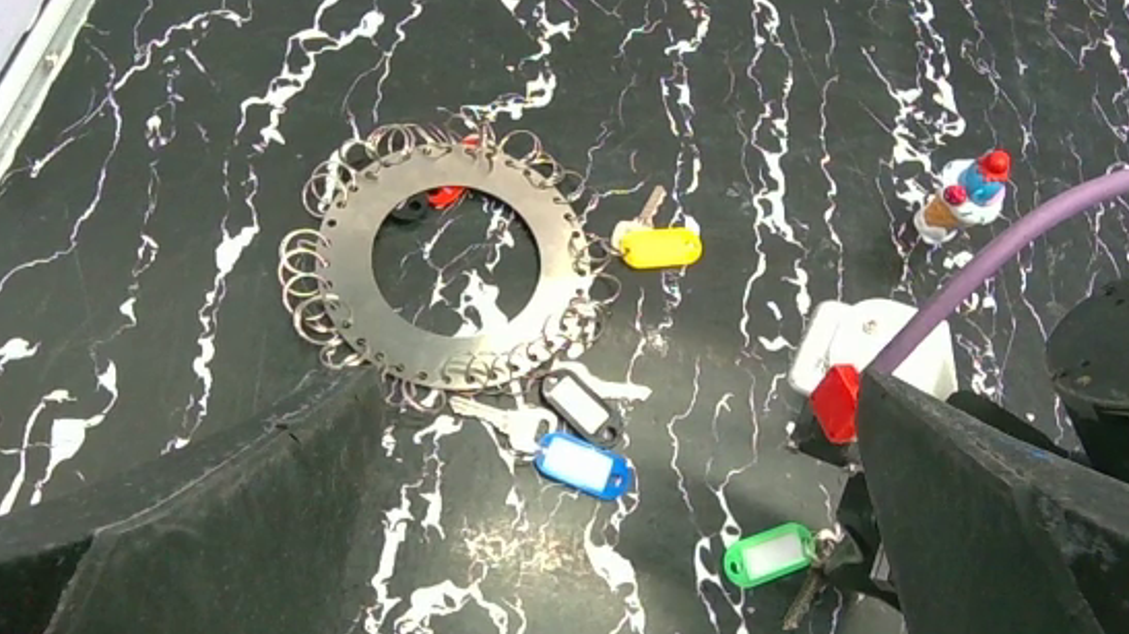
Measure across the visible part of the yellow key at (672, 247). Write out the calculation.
Physical size ~ 4.6 cm
Edge pixels: (622, 251), (701, 245)
Size in pixels = sqrt((701 - 622)**2 + (251 - 245)**2) = 79 px
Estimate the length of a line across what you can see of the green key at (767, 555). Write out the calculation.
Physical size ~ 4.7 cm
Edge pixels: (725, 570), (813, 541)
Size in pixels = sqrt((813 - 725)**2 + (570 - 541)**2) = 93 px
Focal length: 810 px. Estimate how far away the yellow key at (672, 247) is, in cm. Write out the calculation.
Distance from the camera = focal length * physical size / size in pixels = 810 * 4.6 / 79 = 47.2 cm
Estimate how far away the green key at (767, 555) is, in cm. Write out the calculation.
Distance from the camera = focal length * physical size / size in pixels = 810 * 4.7 / 93 = 40.9 cm
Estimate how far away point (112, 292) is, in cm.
37.5
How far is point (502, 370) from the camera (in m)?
0.402
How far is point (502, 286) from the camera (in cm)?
42.5
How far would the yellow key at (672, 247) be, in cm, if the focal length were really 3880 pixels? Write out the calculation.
Distance from the camera = focal length * physical size / size in pixels = 3880 * 4.6 / 79 = 225.9 cm
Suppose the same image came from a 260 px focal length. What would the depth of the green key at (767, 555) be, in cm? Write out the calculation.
Distance from the camera = focal length * physical size / size in pixels = 260 * 4.7 / 93 = 13.1 cm
